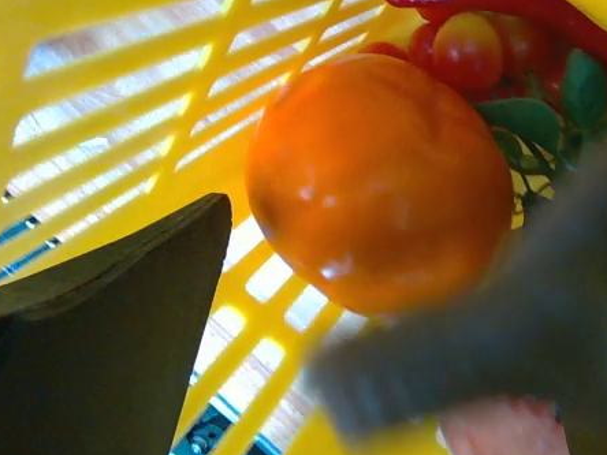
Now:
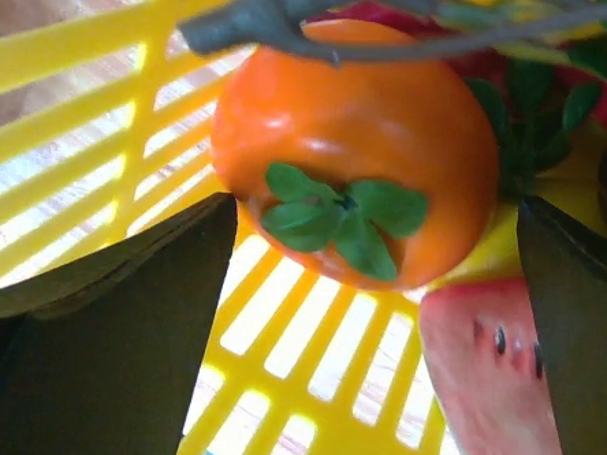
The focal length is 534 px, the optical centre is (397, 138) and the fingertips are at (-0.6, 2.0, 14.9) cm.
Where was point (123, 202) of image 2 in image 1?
[176, 140]
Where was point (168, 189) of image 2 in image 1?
[222, 128]
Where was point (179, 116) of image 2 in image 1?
[246, 64]
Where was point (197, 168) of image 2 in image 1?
[255, 109]
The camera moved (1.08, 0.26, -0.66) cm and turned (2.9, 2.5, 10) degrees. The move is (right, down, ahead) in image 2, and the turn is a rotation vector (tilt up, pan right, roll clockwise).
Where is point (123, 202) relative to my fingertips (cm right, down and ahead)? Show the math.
In image 1: (176, 140)
Lens distortion: small
Corrected for the turn = (176, 140) rotated by (-2.9, -2.5, -10) degrees = (154, 209)
Disparity in x = 154 - 123 = 31 px
Pixels from centre = 154 - 397 = -243 px
Depth = (focal length * move right - pixels from centre * move ahead) / disparity = (534 * 1.08 - (-243) * (-0.66)) / 31 = (576.72 - 160.38) / 31 = 416.34 / 31 = 13.4 cm
Right of the camera = (x - centre x) * depth / focal length = (123 - 397) * 13.4 / 534 = -6.9 cm
Down from the camera = (y - centre y) * depth / focal length = (202 - 138) * 13.4 / 534 = 1.6 cm
Offset = (right, down, depth) - fingertips = (-6.9, 1.6, 13.4) - (-0.6, 2.0, 14.9) = (-6.3, -0.4, -1.5) cm
Between the fingers? no
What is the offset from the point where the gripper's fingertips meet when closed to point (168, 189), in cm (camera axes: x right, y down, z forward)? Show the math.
In image 1: (222, 128)
Lens distortion: small
Corrected for the turn = (222, 128) rotated by (-2.9, -2.5, -10) degrees = (199, 188)
Disparity in x = 199 - 168 = 31 px
Pixels from centre = 199 - 397 = -198 px
Depth = (focal length * move right - pixels from centre * move ahead) / disparity = (534 * 1.08 - (-198) * (-0.66)) / 31 = (576.72 - 130.68) / 31 = 446.04 / 31 = 14.4 cm
Right of the camera = (x - centre x) * depth / focal length = (168 - 397) * 14.4 / 534 = -6.2 cm
Down from the camera = (y - centre y) * depth / focal length = (189 - 138) * 14.4 / 534 = 1.4 cm
Offset = (right, down, depth) - fingertips = (-6.2, 1.4, 14.4) - (-0.6, 2.0, 14.9) = (-5.6, -0.6, -0.5) cm
Between the fingers? no
